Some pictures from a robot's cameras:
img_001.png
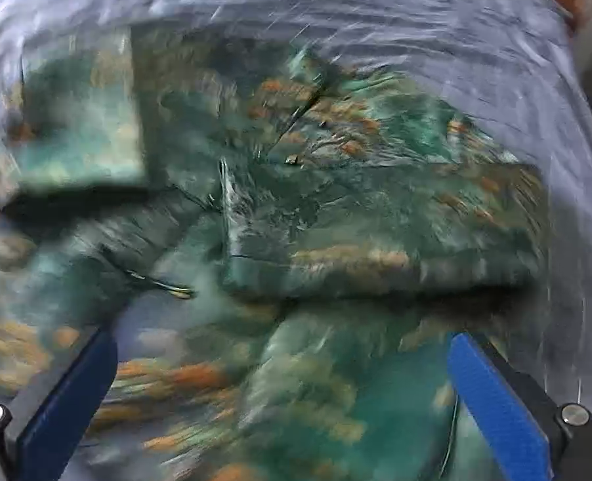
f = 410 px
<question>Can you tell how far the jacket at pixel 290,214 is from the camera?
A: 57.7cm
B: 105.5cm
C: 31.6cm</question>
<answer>C</answer>
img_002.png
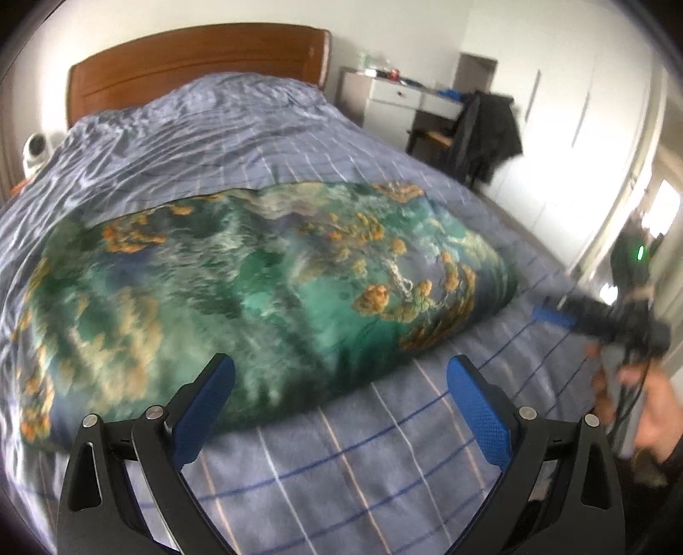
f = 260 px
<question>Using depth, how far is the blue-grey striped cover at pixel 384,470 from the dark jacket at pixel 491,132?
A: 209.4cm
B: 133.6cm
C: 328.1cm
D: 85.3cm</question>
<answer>A</answer>
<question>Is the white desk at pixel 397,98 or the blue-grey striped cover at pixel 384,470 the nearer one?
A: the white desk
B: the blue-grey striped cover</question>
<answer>B</answer>
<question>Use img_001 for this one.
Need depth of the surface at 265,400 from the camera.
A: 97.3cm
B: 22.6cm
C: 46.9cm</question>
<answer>B</answer>
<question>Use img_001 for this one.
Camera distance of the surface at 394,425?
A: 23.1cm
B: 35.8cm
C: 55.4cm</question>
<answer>A</answer>
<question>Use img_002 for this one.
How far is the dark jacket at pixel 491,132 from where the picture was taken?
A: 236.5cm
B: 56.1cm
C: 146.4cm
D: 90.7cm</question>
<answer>C</answer>
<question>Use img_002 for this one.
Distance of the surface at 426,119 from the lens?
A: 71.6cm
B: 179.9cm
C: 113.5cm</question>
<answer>B</answer>
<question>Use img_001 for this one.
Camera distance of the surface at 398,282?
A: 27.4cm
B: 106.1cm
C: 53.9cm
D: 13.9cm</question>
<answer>A</answer>
